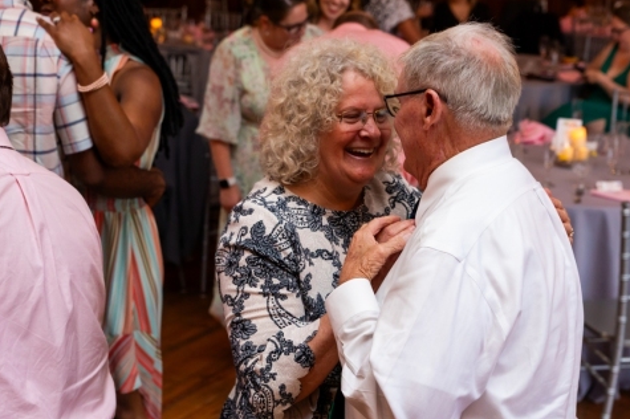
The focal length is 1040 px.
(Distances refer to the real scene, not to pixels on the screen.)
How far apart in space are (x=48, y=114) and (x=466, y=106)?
1.22 m

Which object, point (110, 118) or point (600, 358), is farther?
point (600, 358)

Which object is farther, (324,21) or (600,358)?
(324,21)

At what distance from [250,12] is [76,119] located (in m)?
2.21

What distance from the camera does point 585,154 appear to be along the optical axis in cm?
481

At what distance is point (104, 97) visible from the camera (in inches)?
97.9

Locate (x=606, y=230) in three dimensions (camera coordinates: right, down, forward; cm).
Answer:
(118, 8, 421)

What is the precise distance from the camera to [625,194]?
4344mm

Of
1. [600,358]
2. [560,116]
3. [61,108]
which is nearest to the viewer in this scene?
[61,108]

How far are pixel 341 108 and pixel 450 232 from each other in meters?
0.47

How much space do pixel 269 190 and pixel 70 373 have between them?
0.48 m

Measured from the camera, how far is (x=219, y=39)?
8981 millimetres

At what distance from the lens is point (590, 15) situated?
33.0 ft

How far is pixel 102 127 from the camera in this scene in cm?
251

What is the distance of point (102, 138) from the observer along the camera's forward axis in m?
2.53

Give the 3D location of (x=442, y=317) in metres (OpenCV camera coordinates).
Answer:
(0.18, 0.15, 1.43)

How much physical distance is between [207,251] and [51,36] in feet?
10.8

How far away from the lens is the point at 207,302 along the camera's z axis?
5457 mm

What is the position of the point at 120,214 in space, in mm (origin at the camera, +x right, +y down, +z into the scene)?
(-514, 13, 2759)

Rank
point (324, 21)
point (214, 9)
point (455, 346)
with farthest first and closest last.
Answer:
point (214, 9) → point (324, 21) → point (455, 346)

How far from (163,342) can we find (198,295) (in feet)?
2.32

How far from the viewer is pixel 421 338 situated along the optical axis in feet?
4.67

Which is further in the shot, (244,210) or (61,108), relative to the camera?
(61,108)
